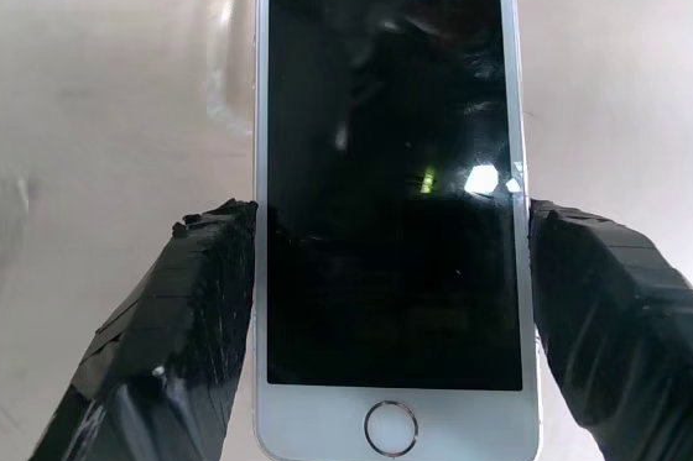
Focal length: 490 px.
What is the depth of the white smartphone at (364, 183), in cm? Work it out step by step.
True size: about 5.3 cm
Endpoints: (255, 183), (526, 183)
Size in the image = 526 - 255 = 271 px
Distance from the camera = focal length * true size / size in the image = 490 * 5.3 / 271 = 9.6 cm
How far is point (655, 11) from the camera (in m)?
0.136
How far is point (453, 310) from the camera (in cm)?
9.0
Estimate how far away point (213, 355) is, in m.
0.069
